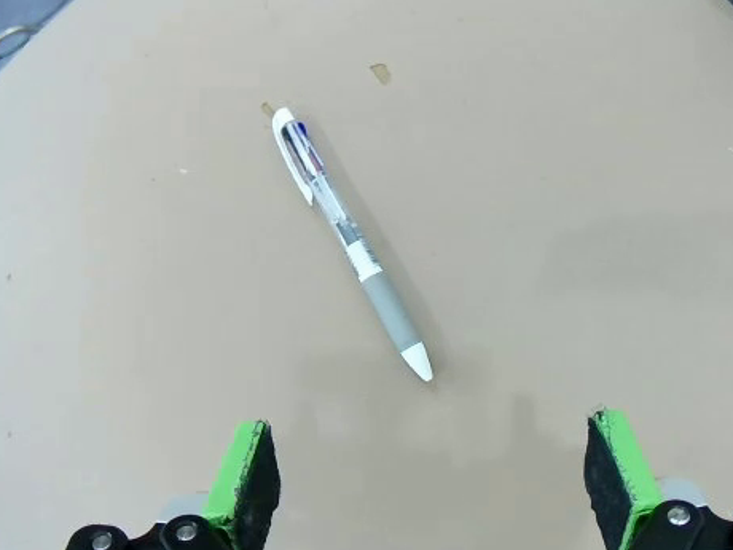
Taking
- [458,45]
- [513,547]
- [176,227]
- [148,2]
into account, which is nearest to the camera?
[513,547]

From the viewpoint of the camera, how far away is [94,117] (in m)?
0.300

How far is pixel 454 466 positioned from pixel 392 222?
110mm

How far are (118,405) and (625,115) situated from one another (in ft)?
0.938

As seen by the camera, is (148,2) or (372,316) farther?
(148,2)

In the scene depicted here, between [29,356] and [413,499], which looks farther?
[29,356]

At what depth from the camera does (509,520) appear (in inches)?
9.07

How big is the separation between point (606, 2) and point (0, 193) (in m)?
0.363

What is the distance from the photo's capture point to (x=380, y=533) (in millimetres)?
242

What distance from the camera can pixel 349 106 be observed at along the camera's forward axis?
10.47 inches

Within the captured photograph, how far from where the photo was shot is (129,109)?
0.966 ft

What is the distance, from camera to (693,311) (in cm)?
22.2

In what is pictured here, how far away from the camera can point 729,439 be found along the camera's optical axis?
212 millimetres

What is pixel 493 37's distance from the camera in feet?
0.836

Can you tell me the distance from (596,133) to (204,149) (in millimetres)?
189

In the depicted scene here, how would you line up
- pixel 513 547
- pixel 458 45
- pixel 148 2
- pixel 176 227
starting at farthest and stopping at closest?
pixel 148 2, pixel 176 227, pixel 458 45, pixel 513 547

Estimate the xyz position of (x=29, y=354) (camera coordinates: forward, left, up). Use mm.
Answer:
(294, 196, -46)

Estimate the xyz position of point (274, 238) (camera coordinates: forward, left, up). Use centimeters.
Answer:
(26.7, 4.3, 1.7)

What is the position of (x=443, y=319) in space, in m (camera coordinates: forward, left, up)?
(0.246, -0.033, -0.019)

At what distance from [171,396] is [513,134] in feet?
0.670

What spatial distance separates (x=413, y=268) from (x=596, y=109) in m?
0.111

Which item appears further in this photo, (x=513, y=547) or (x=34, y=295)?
(x=34, y=295)

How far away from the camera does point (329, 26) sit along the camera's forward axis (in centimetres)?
27.4
